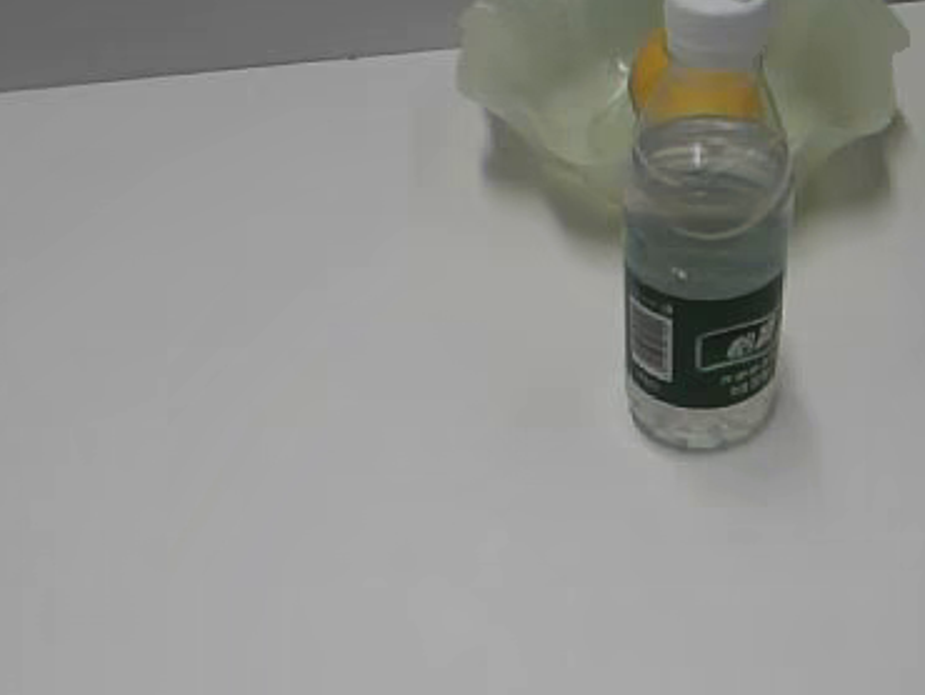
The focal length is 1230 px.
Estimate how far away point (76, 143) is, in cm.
61.6
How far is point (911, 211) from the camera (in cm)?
57.5
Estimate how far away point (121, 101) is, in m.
0.642
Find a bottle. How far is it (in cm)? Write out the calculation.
Position in the image: (711, 166)
Opposite edges: (626, 207), (791, 207)
Span in the image = 791 − 626 = 165 px
True span ≈ 5.5 cm
Distance = focal length × true span / span in the image = 1230 × 5.5 / 165 = 41.0 cm
